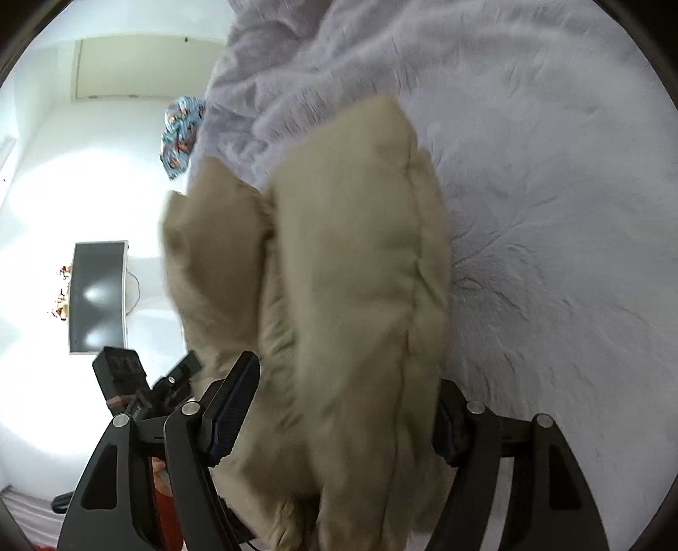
Prompt: Which is closer to where the photo was taken from, the spot at pixel <143, 137> or the spot at pixel <490, 276>?
a) the spot at pixel <490, 276>
b) the spot at pixel <143, 137>
Response: a) the spot at pixel <490, 276>

Prompt: Nearer to camera: the spot at pixel <242, 132>, or the spot at pixel <149, 349>?
a) the spot at pixel <149, 349>
b) the spot at pixel <242, 132>
Response: b) the spot at pixel <242, 132>

Prompt: Distance from the spot at pixel <149, 349> to the spot at pixel <537, 340>?
a) 67.1 inches
b) 142.5 inches
Response: a) 67.1 inches

Prompt: is the spot at pixel <180, 422> nearer to camera compared to the spot at pixel <532, 353>
a) No
b) Yes
Response: b) Yes

Prompt: Based on this photo, what's the distance between the spot at pixel <143, 137> and the spot at pixel <242, 132>?
a) 37.7 inches
b) 82.2 inches
Response: b) 82.2 inches

Prompt: Say the depth of the spot at pixel <537, 340>.
a) 3.8 inches
b) 2.4 inches
c) 1.5 inches
Response: a) 3.8 inches

